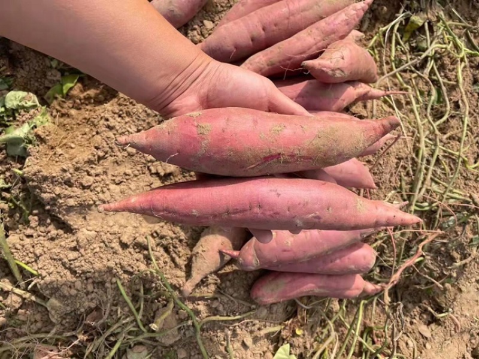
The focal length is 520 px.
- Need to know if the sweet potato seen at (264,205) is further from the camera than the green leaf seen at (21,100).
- nope
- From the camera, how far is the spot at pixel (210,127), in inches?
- ~18.6in
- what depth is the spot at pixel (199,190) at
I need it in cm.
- ~49.5cm
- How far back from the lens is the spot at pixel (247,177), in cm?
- ~50.0cm
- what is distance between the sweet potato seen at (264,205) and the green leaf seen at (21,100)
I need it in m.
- ~0.331m
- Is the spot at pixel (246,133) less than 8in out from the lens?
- nope
